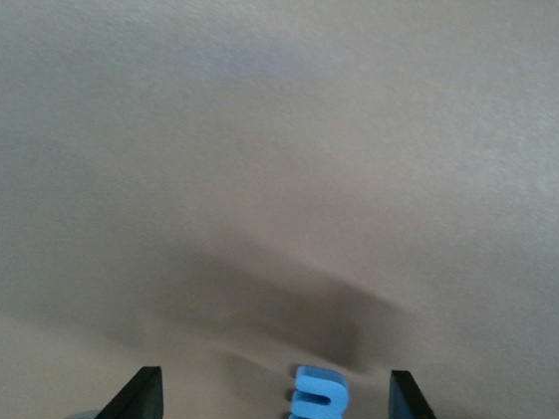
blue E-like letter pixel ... (318,404)
